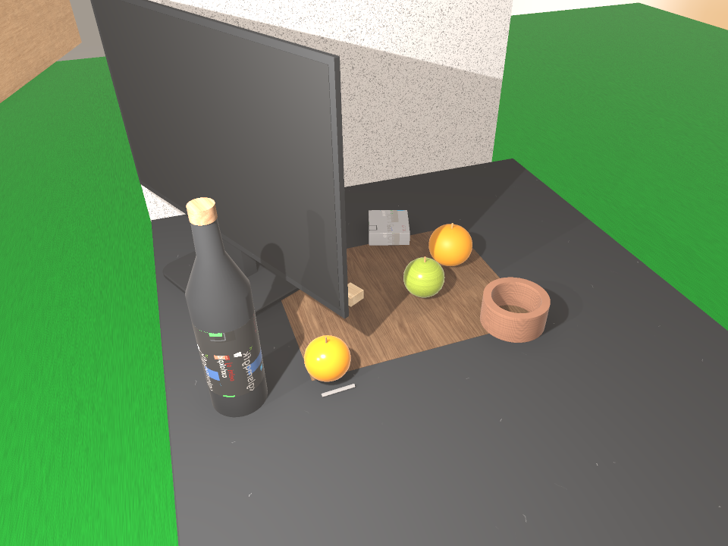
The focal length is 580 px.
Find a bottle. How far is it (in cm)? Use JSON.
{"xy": [224, 319], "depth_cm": 66.7}
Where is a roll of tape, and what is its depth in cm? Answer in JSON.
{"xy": [518, 297], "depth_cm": 93.1}
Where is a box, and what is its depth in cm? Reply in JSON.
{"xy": [388, 227], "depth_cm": 108.5}
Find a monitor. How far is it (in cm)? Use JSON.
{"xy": [236, 142], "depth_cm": 79.6}
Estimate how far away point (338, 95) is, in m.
0.62
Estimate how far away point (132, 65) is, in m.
0.92
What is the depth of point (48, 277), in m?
2.30
